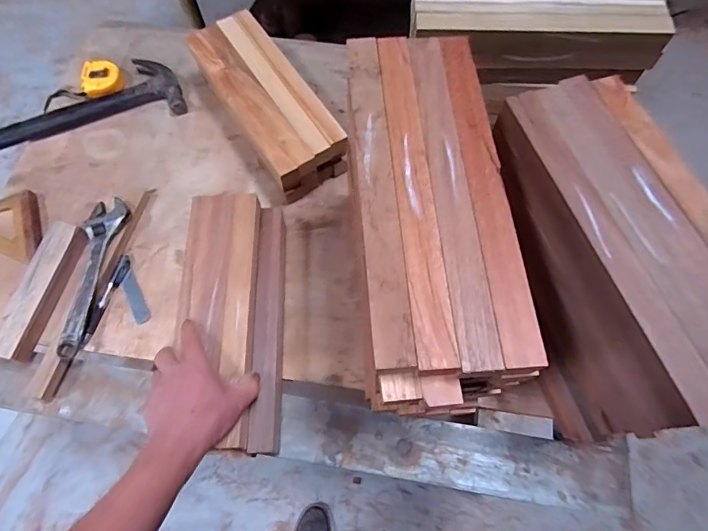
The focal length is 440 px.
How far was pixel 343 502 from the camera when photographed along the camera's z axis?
114.9cm

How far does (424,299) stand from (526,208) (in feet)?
0.691

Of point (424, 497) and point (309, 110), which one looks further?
point (424, 497)

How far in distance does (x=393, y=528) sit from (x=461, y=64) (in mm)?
1132

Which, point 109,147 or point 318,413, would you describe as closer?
point 318,413

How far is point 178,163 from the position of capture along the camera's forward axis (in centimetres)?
75.0

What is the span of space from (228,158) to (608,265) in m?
0.598

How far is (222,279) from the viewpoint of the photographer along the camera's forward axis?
0.561 metres

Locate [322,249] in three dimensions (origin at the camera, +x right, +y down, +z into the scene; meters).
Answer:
(-0.049, -0.024, 0.676)

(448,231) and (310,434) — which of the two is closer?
(448,231)

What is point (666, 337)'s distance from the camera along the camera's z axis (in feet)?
1.133

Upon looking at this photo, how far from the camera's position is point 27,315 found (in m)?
0.591

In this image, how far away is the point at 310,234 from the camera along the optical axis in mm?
687

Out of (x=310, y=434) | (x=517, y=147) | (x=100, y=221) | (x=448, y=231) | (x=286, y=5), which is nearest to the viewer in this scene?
(x=448, y=231)

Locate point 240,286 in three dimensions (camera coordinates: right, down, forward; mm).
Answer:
(-144, 27, 557)

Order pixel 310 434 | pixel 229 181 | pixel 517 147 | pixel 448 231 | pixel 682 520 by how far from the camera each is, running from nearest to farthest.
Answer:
pixel 448 231 → pixel 517 147 → pixel 310 434 → pixel 229 181 → pixel 682 520

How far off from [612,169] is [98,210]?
2.208ft

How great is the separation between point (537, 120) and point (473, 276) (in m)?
0.199

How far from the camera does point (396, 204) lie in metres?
0.363

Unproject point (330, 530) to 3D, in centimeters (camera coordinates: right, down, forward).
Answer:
(-6.0, 67.5, 111.9)

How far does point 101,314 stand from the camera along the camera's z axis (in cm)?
63.0

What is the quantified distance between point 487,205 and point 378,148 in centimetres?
10.7

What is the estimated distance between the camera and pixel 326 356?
1.986ft
